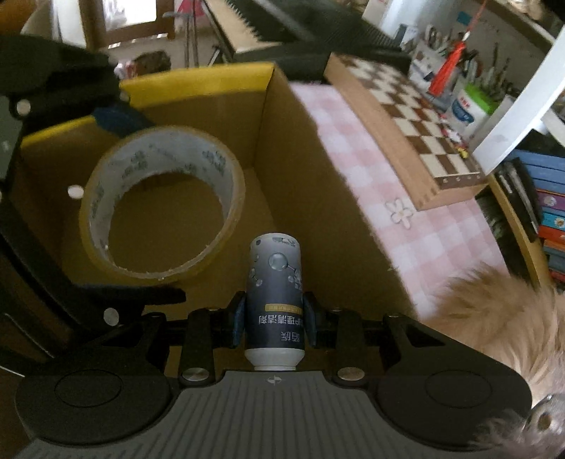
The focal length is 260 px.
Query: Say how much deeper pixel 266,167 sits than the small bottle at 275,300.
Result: ~9.8 cm
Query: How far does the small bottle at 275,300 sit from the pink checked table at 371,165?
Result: ~23.6 cm
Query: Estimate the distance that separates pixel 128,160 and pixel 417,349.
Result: ~15.2 cm
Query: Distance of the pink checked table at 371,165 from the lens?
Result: ~29.1 cm
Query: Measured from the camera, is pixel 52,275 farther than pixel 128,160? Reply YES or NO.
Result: NO
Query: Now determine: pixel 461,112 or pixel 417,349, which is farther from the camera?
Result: pixel 461,112
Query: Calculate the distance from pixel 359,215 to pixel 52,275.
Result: ~12.5 cm
